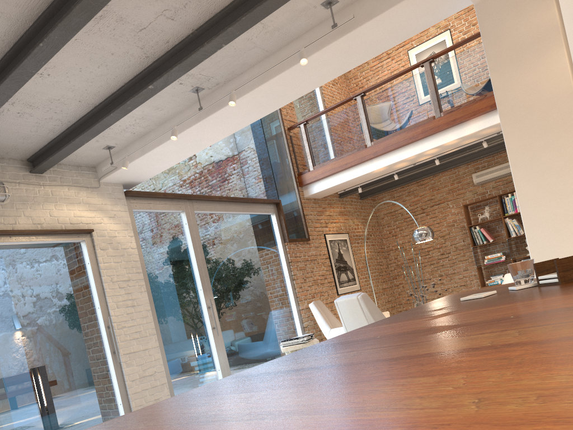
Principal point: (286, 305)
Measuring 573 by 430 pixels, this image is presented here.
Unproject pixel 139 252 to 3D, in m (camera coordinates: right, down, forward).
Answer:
(-1.76, -0.64, 5.82)

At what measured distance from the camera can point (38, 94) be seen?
3.75 m

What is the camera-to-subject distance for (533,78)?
10.3 feet

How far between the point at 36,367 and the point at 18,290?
2.51 feet

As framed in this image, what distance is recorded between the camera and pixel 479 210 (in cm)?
985

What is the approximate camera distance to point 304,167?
875 cm

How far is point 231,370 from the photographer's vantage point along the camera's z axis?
6.77 metres

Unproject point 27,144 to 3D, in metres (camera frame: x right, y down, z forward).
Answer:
(-2.43, -1.51, 4.57)

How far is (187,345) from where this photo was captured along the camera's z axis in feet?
20.5

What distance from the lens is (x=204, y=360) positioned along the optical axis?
642 cm

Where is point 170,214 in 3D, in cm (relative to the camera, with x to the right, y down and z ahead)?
(-152, -120, 640)

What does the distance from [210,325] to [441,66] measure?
16.5 ft

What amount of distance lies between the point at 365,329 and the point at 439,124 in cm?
660

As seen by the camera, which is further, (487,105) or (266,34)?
(487,105)

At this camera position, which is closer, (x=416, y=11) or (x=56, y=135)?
(x=416, y=11)

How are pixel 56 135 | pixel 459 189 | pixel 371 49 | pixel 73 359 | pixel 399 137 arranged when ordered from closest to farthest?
pixel 371 49 → pixel 56 135 → pixel 73 359 → pixel 399 137 → pixel 459 189

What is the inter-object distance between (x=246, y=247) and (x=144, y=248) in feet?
6.25

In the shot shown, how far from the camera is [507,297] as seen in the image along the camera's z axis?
60.4 inches

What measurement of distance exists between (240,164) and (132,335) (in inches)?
166

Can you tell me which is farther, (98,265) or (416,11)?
(98,265)

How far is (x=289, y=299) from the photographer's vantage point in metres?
8.12

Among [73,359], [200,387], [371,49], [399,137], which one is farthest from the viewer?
[399,137]

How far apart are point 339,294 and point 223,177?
299 centimetres
